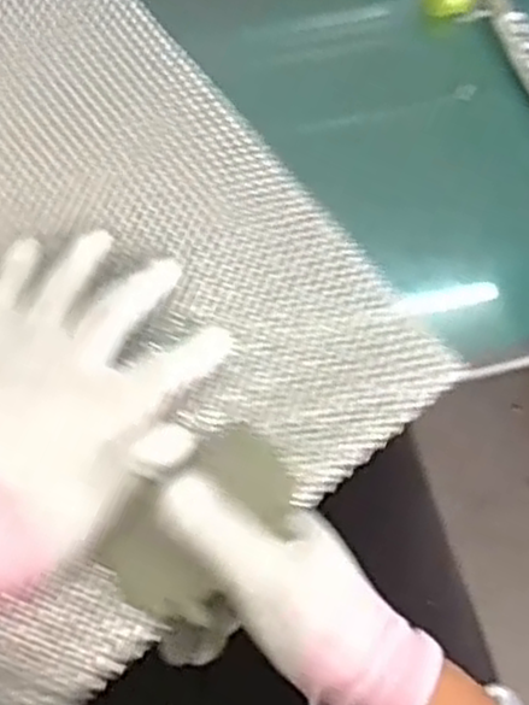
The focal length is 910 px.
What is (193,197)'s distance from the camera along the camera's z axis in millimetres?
450

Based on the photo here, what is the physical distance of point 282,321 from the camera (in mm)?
438

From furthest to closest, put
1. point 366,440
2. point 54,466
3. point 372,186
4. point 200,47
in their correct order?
point 372,186 → point 200,47 → point 366,440 → point 54,466

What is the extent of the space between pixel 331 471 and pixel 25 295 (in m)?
0.159

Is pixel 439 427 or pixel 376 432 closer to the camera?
pixel 376 432

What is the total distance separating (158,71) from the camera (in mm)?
461

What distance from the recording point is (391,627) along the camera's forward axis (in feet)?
1.316

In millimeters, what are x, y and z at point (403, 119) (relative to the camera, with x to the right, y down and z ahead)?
(174, -292, 1131)

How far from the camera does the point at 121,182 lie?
0.450 meters

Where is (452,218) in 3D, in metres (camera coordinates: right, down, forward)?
(0.233, -0.167, 1.132)

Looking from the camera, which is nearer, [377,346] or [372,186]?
[377,346]

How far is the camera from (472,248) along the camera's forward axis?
3.723 feet

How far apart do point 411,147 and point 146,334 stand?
2.631 ft

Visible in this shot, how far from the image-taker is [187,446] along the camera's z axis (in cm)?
40.5

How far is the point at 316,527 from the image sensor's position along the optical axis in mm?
416

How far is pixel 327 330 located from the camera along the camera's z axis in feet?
1.437

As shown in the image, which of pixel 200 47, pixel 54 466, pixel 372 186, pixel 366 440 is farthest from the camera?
pixel 372 186

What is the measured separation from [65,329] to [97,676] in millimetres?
149

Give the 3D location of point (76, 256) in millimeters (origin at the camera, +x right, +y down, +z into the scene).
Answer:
(-88, -45, 422)

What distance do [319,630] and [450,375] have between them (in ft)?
0.416

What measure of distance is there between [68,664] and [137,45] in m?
0.300

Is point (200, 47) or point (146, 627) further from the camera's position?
point (200, 47)

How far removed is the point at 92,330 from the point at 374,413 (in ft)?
0.437
